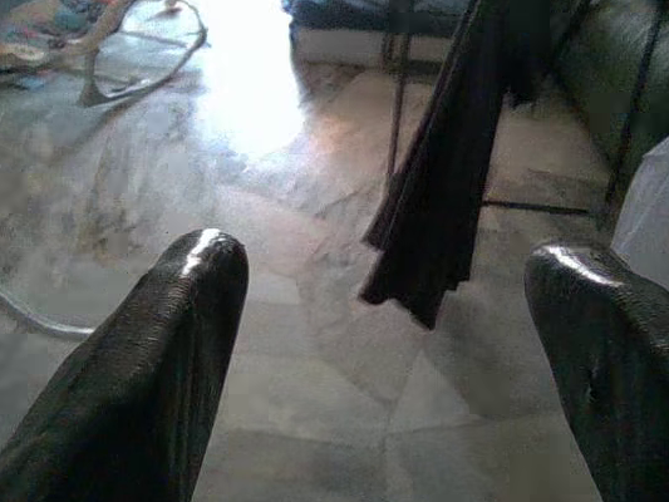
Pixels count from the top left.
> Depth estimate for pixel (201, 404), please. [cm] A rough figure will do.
~8 centimeters
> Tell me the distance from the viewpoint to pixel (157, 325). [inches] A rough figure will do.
~3 inches
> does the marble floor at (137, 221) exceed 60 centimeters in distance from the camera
Yes
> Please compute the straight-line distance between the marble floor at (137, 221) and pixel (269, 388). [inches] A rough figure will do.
~21 inches
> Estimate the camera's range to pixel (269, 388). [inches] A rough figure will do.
~36 inches
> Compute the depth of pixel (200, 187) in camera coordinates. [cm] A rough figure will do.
~130 centimeters
